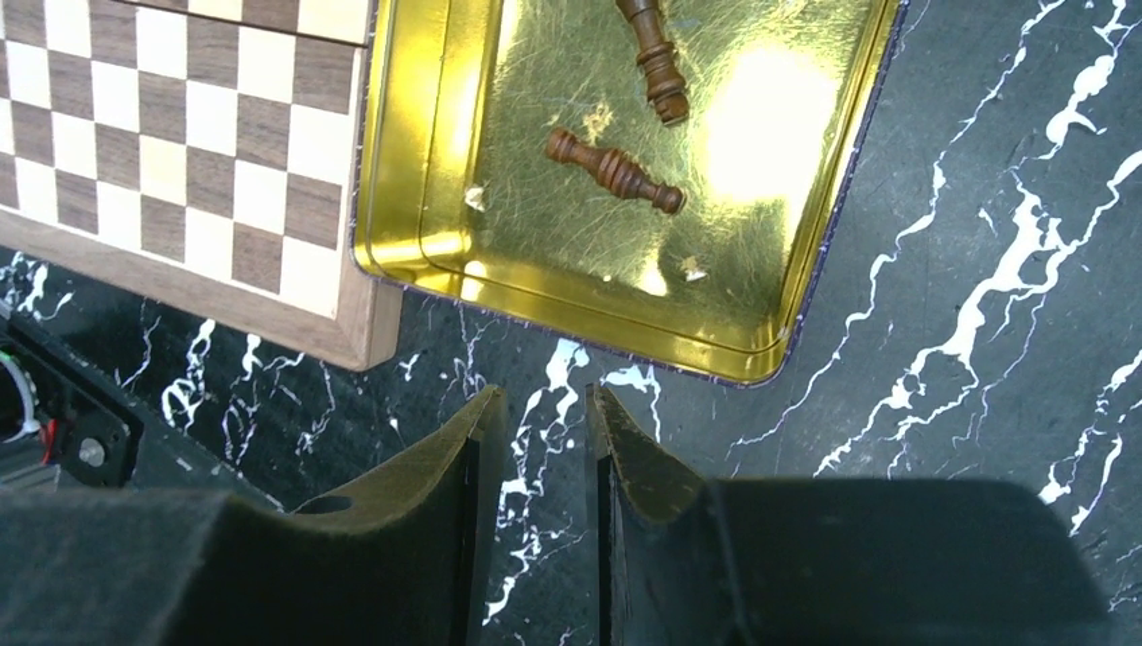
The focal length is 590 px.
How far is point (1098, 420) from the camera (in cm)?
21.2
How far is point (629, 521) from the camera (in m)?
0.061
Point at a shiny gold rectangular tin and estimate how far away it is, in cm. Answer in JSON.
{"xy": [493, 228], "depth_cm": 26.3}
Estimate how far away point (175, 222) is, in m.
0.294
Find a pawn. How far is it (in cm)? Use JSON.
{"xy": [608, 162], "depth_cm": 22.6}
